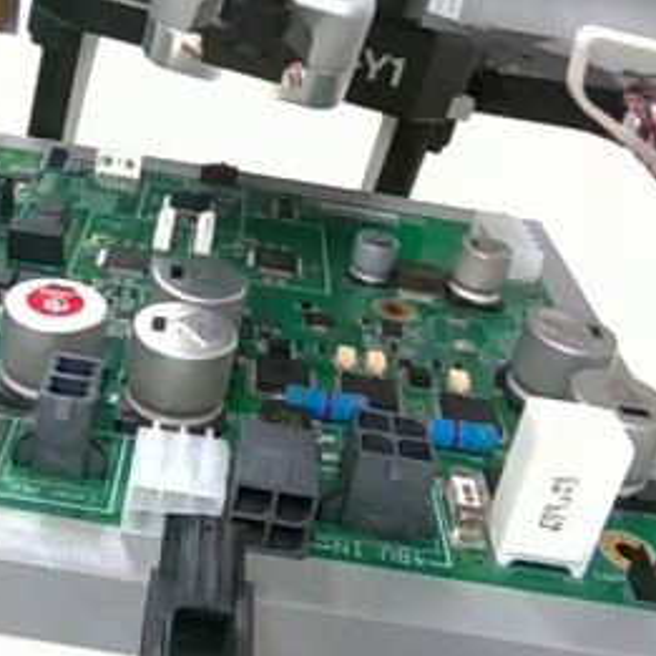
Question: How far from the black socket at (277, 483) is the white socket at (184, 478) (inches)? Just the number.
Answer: 0.5

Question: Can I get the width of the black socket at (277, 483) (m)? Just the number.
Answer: 0.012

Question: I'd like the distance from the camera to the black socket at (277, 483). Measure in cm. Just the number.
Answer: 13.8

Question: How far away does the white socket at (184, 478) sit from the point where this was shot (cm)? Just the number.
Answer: 14.2

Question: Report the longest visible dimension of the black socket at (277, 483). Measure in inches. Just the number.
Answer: 0.8

